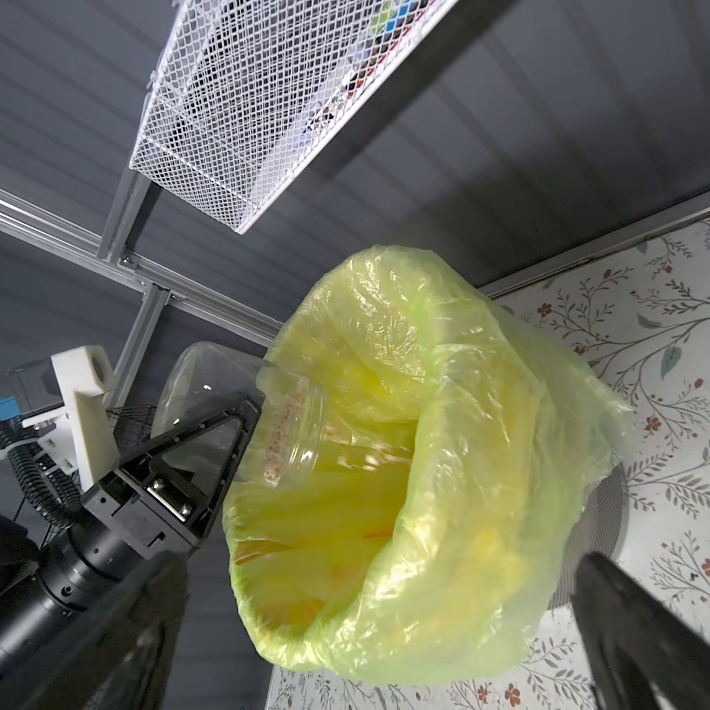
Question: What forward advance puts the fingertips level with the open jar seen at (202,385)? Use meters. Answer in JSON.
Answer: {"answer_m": 0.15}

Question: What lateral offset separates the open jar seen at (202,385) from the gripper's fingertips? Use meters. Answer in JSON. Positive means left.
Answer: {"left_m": 0.12}

